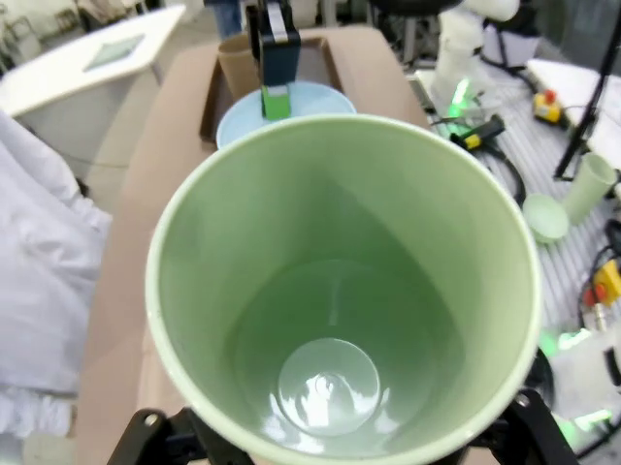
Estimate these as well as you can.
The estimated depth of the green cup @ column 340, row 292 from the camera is 161mm.
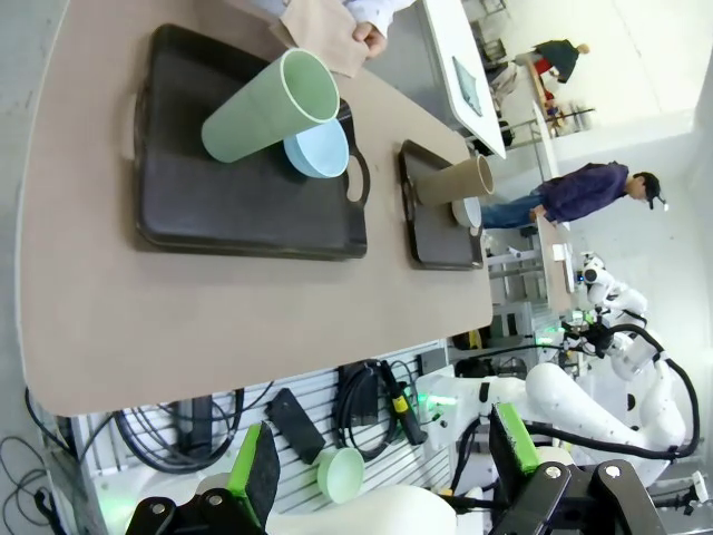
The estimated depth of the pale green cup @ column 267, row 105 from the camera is 368mm.
